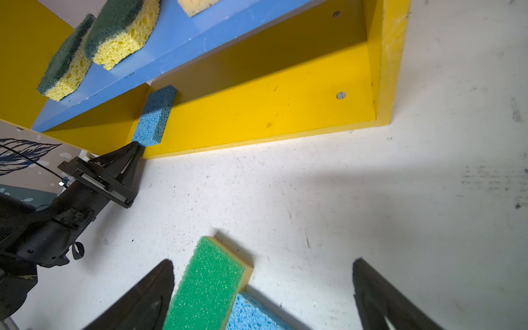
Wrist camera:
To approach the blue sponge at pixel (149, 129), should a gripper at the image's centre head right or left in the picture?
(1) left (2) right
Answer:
(1)
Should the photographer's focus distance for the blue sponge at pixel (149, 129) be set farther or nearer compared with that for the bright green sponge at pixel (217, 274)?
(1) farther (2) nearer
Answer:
(1)
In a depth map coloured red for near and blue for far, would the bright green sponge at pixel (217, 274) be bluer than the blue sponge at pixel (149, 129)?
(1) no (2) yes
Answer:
(1)
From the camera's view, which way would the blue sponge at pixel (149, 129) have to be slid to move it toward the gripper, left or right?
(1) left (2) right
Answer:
(2)
